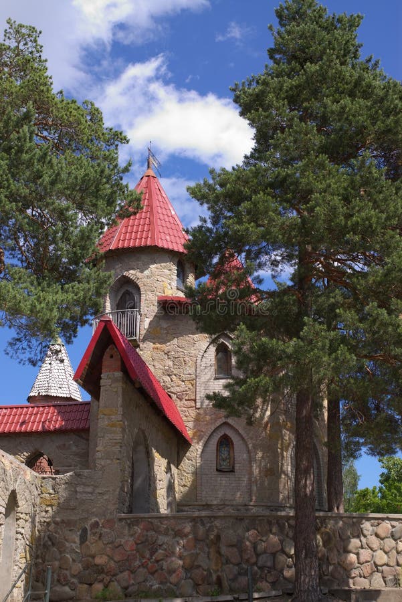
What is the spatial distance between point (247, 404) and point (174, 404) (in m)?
7.92

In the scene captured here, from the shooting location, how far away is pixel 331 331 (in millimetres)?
11445

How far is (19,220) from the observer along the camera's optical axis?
12.5m

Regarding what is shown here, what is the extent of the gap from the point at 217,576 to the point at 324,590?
2.05 metres

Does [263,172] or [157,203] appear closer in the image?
[263,172]

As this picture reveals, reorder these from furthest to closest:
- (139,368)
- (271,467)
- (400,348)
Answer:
1. (271,467)
2. (139,368)
3. (400,348)

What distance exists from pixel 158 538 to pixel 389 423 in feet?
15.9

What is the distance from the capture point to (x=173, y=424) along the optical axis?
17094 mm

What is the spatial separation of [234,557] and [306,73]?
9.66m

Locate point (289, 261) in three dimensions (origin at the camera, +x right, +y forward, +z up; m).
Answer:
(1.74, 13.16, 0.77)

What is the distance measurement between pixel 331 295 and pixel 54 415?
7.94 meters

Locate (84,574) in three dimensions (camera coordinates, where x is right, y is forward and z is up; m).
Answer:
(-2.13, 12.23, -5.00)

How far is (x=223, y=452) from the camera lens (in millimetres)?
19266

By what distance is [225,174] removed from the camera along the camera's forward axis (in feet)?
43.8

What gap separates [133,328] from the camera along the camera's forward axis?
20.2 meters

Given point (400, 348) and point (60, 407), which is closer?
point (400, 348)

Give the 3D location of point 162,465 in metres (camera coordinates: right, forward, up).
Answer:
(-0.94, 16.59, -4.07)

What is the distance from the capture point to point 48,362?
29500 mm

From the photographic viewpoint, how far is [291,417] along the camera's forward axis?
19.4 m

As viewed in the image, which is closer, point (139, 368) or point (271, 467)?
point (139, 368)

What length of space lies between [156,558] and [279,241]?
624cm

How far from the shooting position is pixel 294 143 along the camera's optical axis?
1302cm

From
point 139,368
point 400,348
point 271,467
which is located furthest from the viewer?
point 271,467
